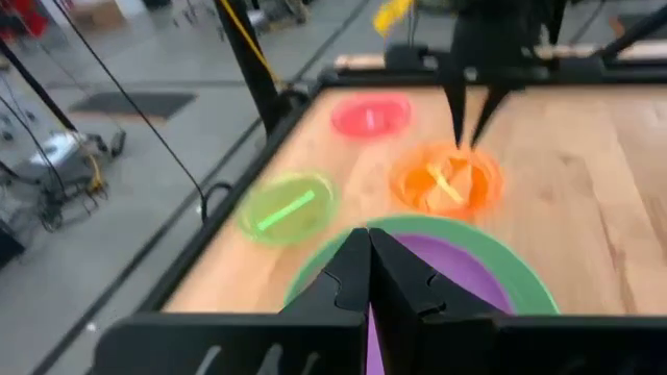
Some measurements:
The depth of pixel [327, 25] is 415.9 cm.
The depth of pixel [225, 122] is 276.3 cm.
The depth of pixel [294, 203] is 52.1 cm.
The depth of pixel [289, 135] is 67.0 cm.
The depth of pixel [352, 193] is 51.5 cm.
